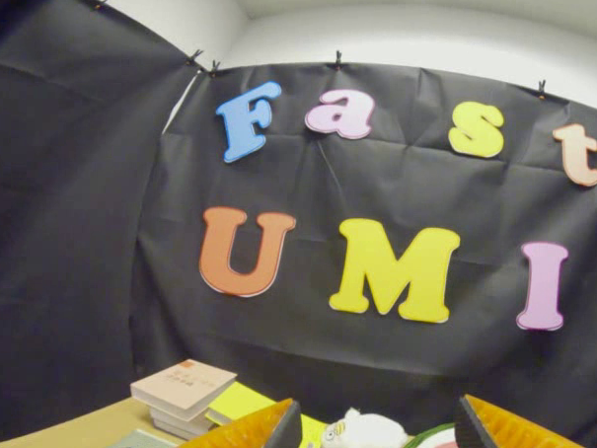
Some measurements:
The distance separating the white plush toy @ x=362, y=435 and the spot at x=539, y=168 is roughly 96.9 centimetres.
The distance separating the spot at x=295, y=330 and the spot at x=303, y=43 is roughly 141.7 centimetres.
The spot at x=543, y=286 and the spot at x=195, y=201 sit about 120.3 centimetres from each other.
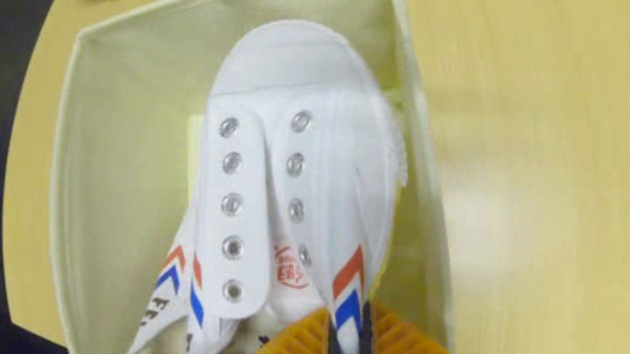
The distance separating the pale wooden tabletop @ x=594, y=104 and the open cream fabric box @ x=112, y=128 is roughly 30.5 centimetres.
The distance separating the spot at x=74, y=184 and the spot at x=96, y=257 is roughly 4.2 centimetres.
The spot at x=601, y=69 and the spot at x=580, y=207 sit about 11.9 centimetres from each other.
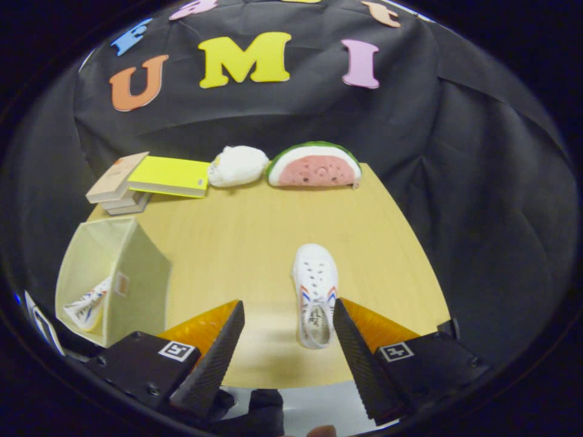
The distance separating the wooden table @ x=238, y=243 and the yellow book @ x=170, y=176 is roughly 34.6 centimetres.
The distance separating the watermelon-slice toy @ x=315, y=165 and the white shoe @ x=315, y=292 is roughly 35.9 centimetres.
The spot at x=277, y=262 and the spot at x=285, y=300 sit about 9.3 centimetres from each other.
